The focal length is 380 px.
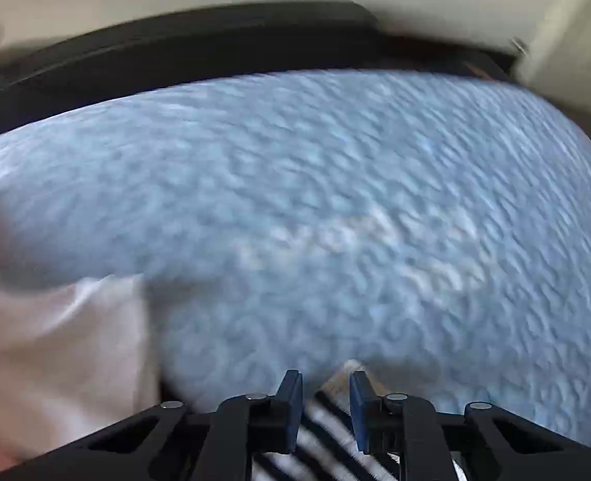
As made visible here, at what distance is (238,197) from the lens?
0.729ft

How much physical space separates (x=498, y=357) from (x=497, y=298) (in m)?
0.036

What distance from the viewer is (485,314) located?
0.201m

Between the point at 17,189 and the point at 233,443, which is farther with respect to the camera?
the point at 17,189

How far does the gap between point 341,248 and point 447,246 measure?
0.216 feet

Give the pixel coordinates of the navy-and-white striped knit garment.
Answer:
(323, 437)

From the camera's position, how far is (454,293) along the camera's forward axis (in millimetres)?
206

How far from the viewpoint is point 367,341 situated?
19.0 cm

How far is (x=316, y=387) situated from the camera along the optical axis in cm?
17.6

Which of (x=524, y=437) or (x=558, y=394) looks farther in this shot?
(x=558, y=394)

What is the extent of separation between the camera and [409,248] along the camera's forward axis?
21.6cm

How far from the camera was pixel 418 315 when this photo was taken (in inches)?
7.81

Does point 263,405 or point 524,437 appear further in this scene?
point 263,405

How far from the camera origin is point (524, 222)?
232mm

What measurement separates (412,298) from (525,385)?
0.290ft

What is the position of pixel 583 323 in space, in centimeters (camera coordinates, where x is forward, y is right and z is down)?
(20.1, 19.3, 5.1)

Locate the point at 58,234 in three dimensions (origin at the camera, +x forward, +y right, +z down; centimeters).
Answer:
(20.4, -14.5, -0.7)

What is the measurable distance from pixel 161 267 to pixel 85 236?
5.6 centimetres
